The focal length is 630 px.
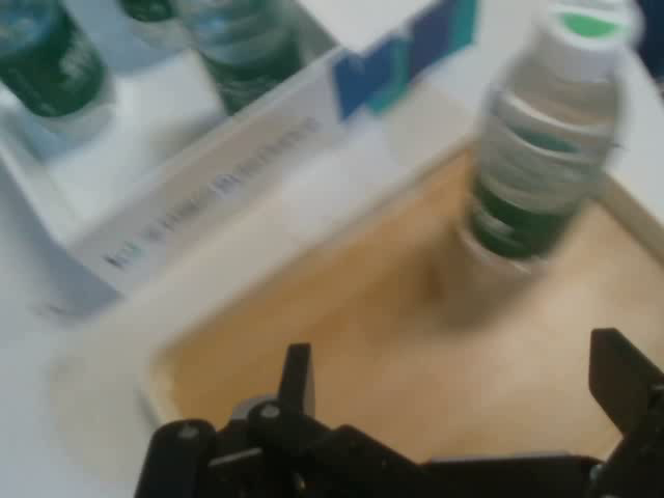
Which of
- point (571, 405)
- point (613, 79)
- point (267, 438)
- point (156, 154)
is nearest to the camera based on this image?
point (267, 438)

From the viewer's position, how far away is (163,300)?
371 millimetres

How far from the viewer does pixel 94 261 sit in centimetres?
32.8

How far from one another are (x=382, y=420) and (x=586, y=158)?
0.161 metres

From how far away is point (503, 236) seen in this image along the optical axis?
0.310 metres

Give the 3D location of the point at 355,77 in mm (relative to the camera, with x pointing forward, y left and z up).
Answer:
(352, -13, 96)

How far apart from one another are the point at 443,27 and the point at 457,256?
0.136m

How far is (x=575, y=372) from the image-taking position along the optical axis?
31.8cm

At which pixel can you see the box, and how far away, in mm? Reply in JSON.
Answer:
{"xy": [206, 166], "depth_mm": 328}

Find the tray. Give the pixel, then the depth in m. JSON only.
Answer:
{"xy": [343, 311], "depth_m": 0.345}

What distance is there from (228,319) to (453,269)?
0.128 meters

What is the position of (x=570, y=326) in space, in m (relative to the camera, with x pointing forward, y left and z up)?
(0.328, -0.123, -0.041)

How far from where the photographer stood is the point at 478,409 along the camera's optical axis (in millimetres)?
315

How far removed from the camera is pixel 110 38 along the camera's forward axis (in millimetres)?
446

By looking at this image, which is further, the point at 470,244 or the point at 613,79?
the point at 470,244

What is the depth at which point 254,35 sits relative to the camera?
0.326 meters

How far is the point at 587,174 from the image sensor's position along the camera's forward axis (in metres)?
0.254

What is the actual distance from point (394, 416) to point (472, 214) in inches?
4.37

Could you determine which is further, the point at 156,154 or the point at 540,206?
the point at 156,154
